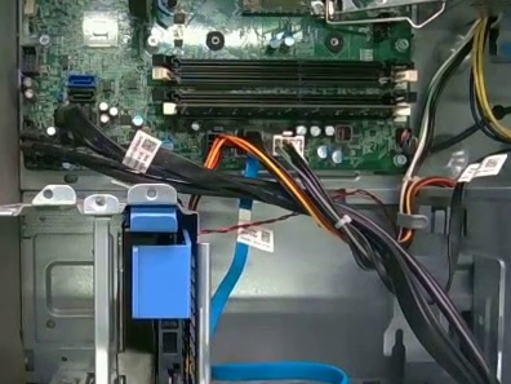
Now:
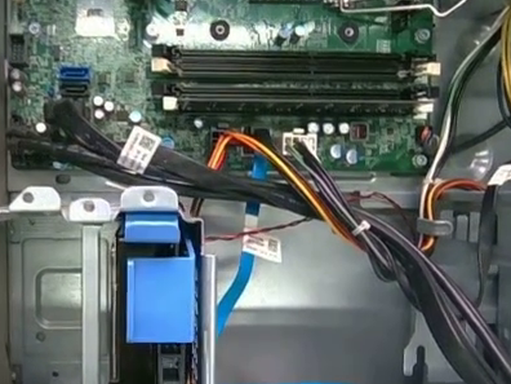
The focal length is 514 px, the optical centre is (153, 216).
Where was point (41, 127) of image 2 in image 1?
[52, 130]
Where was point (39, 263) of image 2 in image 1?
[49, 256]
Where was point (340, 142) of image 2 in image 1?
[326, 143]
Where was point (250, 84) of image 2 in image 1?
[244, 90]
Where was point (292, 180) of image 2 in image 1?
[280, 178]
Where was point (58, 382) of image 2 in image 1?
[67, 366]
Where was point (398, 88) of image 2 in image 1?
[379, 93]
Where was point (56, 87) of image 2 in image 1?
[64, 93]
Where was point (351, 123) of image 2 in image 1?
[336, 126]
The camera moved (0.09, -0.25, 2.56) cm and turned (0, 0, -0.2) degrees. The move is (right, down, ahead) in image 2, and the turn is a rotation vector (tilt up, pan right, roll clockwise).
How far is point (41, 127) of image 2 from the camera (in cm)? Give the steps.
Match in image 1: (52, 130)
Lens distortion: small
Corrected for the turn = (52, 130) rotated by (0, 0, 0.2) degrees = (52, 130)
Disparity in x = 52 - 41 = 11 px
Pixels from centre = 52 - 153 = -101 px
Depth = (focal length · move right - pixels from centre · move ahead) / disparity = (514 · 0.09 - (-101) · 2.56) / 11 = (46.26 - (-258.56)) / 11 = 304.82 / 11 = 27.7 cm
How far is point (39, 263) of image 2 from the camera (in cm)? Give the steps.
Match in image 1: (49, 256)
Lens distortion: small
Corrected for the turn = (49, 256) rotated by (0, 0, 0.2) degrees = (49, 256)
Disparity in x = 49 - 39 = 10 px
Pixels from centre = 49 - 153 = -104 px
Depth = (focal length · move right - pixels from centre · move ahead) / disparity = (514 · 0.09 - (-104) · 2.56) / 10 = (46.26 - (-266.24)) / 10 = 312.5 / 10 = 31.2 cm
